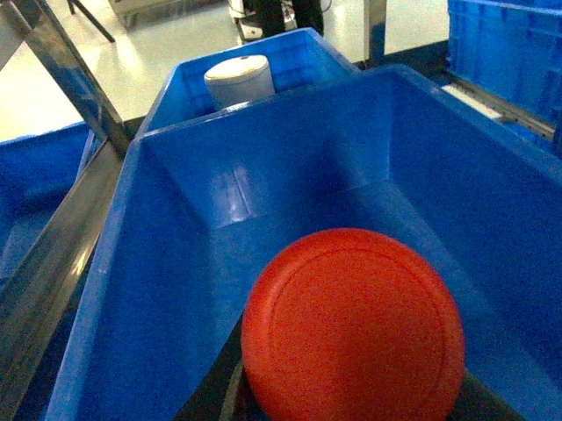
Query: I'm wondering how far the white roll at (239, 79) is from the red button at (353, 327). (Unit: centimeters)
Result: approximately 74.0 centimeters
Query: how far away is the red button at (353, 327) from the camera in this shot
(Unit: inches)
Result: approximately 2.4 inches
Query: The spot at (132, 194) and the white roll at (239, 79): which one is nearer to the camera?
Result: the spot at (132, 194)
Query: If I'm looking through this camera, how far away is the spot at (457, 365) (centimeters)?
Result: approximately 6.0 centimeters
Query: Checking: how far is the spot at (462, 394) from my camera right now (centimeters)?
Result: approximately 6.1 centimeters
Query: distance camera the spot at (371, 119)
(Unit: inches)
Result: approximately 18.6 inches
